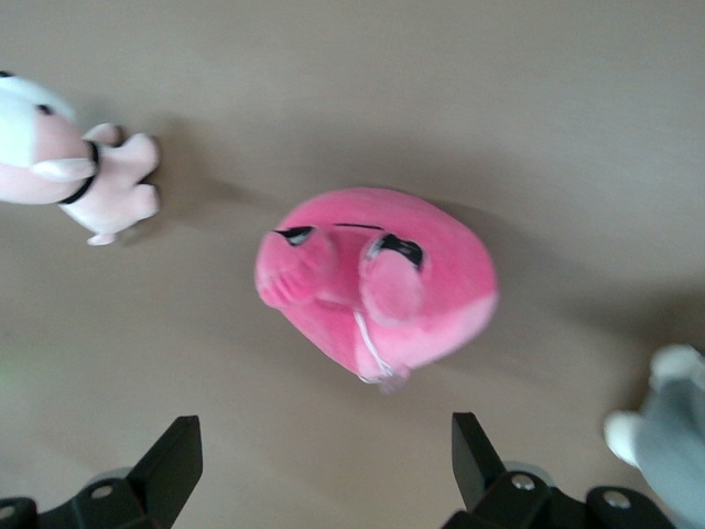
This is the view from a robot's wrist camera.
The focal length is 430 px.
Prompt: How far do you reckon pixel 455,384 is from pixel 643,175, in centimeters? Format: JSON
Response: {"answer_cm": 24.3}

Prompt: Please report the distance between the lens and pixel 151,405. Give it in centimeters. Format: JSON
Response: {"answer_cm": 59.2}

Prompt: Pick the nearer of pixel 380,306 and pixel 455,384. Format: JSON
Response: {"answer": "pixel 380,306"}

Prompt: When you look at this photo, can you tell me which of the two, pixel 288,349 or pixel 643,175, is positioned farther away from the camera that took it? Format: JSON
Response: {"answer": "pixel 288,349"}

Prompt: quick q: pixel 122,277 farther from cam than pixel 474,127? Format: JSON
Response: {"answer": true}

